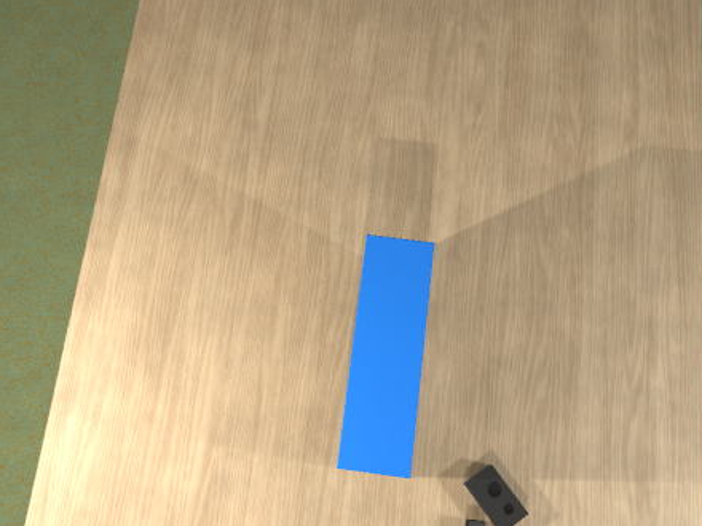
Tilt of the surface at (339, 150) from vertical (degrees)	90°
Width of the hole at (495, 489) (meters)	0.02m
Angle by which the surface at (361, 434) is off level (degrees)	0°
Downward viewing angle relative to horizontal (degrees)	74°
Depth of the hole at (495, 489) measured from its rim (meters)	0.01m
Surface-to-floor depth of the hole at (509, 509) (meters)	0.01m
